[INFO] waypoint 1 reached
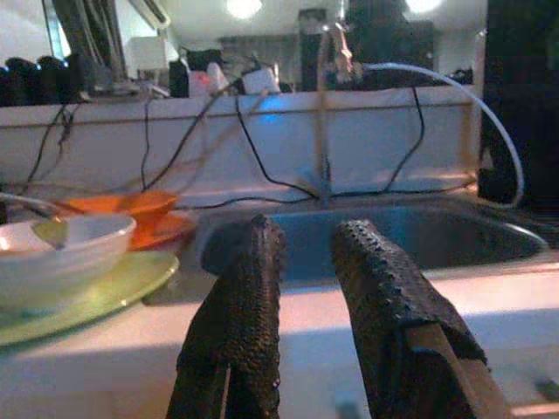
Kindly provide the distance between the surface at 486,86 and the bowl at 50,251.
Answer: 70.5 centimeters.
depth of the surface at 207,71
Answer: 73.7 centimeters.
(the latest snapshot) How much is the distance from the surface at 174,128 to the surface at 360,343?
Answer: 70.8 centimeters.
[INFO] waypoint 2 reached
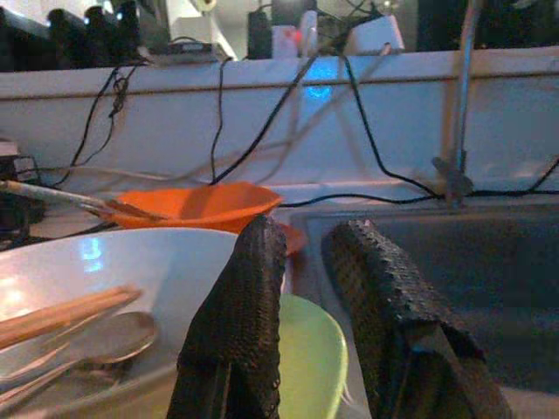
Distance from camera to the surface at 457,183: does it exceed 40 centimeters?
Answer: Yes.
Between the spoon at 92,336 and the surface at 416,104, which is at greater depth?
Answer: The surface at 416,104.
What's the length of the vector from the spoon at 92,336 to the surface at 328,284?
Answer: 18.5 centimeters.
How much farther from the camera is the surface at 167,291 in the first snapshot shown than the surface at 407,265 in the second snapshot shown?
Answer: 25.7 centimeters.
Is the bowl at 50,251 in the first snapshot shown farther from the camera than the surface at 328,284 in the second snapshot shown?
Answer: No.
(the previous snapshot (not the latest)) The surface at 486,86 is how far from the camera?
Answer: 63.4 centimeters.
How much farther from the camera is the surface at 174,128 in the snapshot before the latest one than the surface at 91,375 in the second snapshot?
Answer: 54.8 centimeters.
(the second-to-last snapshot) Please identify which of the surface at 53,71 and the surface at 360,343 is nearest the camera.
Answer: The surface at 360,343.
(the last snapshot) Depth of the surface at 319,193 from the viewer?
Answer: 57.5 centimeters.
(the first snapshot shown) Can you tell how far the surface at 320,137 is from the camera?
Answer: 73.5 centimeters.
